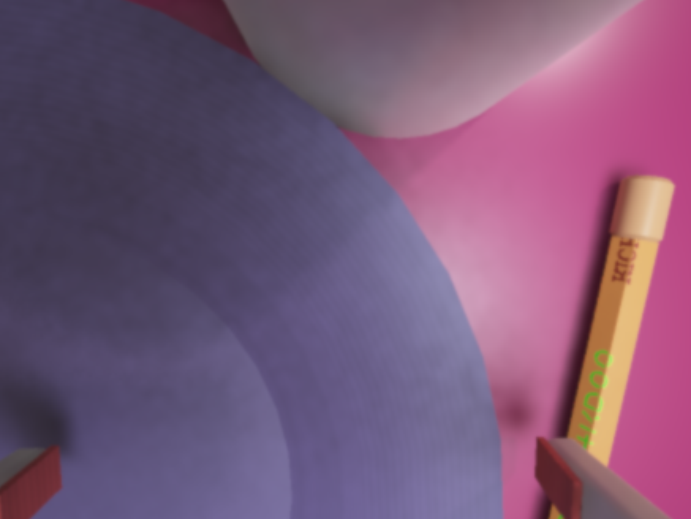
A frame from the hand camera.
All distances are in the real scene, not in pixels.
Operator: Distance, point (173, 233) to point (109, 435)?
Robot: Best guess: 5.0 centimetres.
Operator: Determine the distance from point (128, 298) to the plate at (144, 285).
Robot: Approximately 0.5 centimetres.
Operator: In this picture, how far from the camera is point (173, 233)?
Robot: The camera is 10.3 centimetres from point (173, 233).
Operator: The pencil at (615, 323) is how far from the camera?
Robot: Close to 10.4 centimetres.
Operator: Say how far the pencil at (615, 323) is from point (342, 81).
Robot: Roughly 8.2 centimetres.
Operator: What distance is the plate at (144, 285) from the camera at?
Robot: Depth: 10.8 centimetres.
